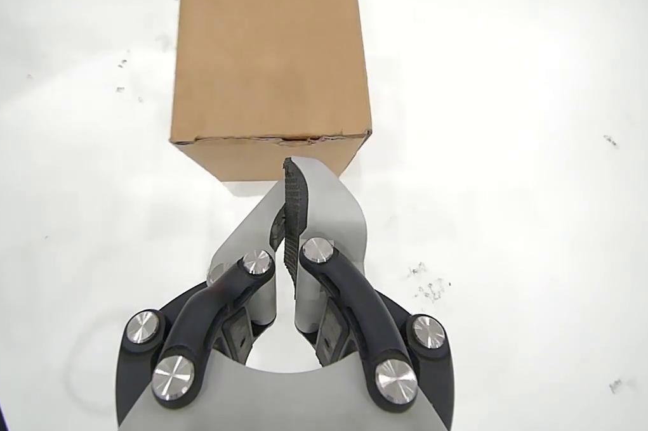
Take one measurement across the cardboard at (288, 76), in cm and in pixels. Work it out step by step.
True size ≈ 8.1 cm
Endpoints: (175, 84), (365, 72)
Apparent size = √((365 − 175)² + (84 − 72)²) = 190 px
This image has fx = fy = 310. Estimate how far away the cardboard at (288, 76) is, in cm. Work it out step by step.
Distance from the camera = focal length × true size ÷ apparent size = 310 × 8.1 ÷ 190 = 13.2 cm
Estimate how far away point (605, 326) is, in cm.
17.5
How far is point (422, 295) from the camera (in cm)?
18.4
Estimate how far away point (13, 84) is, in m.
0.225
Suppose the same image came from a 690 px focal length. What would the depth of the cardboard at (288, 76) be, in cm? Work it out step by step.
Distance from the camera = focal length × true size ÷ apparent size = 690 × 8.1 ÷ 190 = 29.4 cm
